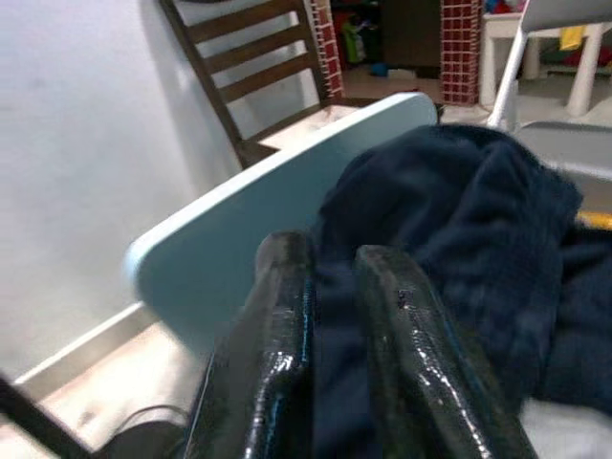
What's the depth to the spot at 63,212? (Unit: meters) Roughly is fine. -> 0.91 m
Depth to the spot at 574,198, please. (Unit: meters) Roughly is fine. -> 0.24 m
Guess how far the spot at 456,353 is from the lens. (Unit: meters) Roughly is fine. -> 0.06 m
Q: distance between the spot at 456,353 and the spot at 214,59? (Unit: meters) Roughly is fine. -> 1.03 m
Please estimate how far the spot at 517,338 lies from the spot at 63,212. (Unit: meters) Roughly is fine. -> 1.00 m
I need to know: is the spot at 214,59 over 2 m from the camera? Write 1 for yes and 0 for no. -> 0
